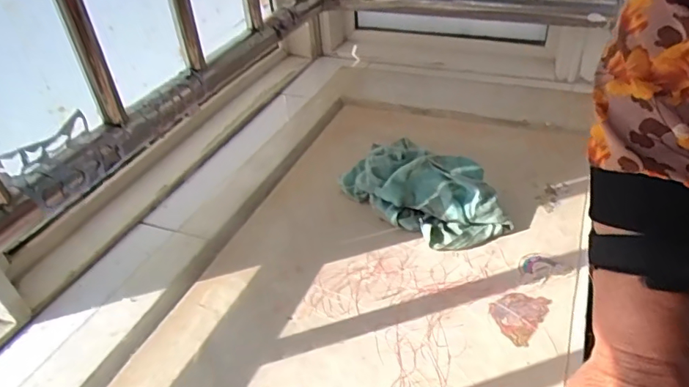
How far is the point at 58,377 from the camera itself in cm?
41.4

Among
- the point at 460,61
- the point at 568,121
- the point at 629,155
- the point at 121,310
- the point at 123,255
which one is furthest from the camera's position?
the point at 460,61

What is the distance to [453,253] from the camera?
495 millimetres

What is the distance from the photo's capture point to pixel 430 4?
73.5 centimetres

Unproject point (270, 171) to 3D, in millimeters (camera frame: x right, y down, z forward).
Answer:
(-96, -28, 644)

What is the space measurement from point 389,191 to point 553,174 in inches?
8.13

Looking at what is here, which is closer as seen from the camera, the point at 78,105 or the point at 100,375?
the point at 100,375

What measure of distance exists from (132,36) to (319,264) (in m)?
0.395

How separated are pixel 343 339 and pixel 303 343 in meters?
0.035

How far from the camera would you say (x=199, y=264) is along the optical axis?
1.681ft

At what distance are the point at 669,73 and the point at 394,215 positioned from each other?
28.7cm

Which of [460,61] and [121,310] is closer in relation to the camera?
[121,310]

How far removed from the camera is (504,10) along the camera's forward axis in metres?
0.678

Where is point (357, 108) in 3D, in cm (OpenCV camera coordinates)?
(1.9, -12.6, 74.3)

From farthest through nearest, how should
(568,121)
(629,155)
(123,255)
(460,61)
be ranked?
(460,61)
(568,121)
(123,255)
(629,155)

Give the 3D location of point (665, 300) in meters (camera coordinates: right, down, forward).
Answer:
(0.200, 0.066, 0.309)

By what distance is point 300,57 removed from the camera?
901 mm

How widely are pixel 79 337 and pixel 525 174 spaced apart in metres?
0.500

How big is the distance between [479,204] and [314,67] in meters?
0.481

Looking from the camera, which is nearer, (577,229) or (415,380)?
(415,380)

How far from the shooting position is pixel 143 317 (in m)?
0.462

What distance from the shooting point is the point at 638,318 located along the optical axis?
1.031 ft

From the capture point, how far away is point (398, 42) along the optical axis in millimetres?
888
